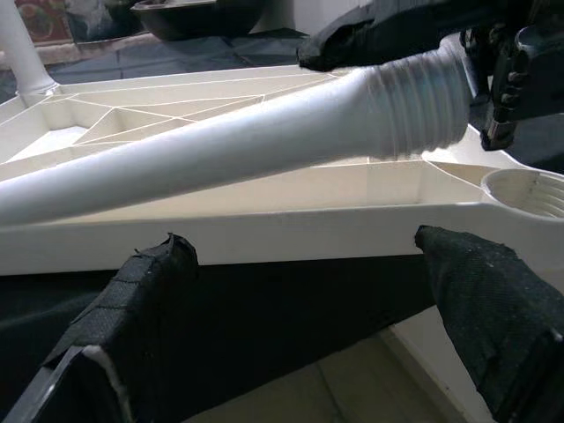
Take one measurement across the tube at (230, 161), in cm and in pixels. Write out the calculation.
Real size ≈ 19.6 cm
Edge pixels: (42, 221), (467, 87)
Size in the image = √((467 - 42)² + (221 - 87)²) = 446 px
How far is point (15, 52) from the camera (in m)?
0.45
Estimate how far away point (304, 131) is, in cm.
14.3
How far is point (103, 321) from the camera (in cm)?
6.5
